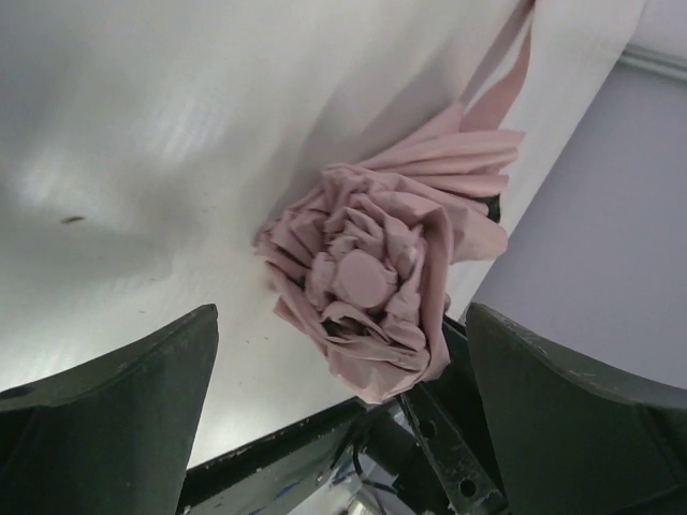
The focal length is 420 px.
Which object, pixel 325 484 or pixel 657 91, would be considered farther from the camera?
pixel 657 91

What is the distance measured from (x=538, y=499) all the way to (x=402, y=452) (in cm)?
50.2

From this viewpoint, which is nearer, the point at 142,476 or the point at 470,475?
the point at 142,476

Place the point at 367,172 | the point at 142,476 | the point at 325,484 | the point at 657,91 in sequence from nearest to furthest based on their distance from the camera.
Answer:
1. the point at 142,476
2. the point at 367,172
3. the point at 325,484
4. the point at 657,91

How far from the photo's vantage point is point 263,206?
0.17 meters

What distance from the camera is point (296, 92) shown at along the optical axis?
15.8cm

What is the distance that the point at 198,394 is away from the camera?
0.410ft

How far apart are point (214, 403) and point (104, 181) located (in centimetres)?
14.7

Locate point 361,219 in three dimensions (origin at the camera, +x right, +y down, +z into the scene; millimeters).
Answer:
(6, -14, 172)

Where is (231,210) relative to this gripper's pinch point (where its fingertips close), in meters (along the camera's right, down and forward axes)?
(-0.043, -0.034, 0.013)

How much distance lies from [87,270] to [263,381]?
0.15 m

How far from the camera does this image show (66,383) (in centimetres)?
7.7

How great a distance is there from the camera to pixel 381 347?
7.17 inches

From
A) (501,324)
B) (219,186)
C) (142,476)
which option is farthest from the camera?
(219,186)

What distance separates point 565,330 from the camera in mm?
796

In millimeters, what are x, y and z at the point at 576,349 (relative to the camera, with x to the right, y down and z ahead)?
(436, 180, 784)

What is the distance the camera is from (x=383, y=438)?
1.836 feet

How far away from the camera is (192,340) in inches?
4.74

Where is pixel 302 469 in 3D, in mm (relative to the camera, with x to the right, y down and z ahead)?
(-45, 220, 423)

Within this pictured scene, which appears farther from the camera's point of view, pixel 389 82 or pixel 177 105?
pixel 389 82

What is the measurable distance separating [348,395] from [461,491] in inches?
9.54

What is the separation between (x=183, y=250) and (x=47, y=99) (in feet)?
0.22

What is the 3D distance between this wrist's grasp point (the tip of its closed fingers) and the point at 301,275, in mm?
44

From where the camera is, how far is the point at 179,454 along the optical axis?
0.365 ft

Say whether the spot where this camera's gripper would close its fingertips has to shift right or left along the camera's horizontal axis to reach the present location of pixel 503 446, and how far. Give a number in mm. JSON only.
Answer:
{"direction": "right", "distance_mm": 44}

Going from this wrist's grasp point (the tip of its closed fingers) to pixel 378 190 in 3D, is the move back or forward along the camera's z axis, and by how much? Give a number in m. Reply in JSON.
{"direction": "forward", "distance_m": 0.035}

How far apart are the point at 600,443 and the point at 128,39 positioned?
5.21 inches
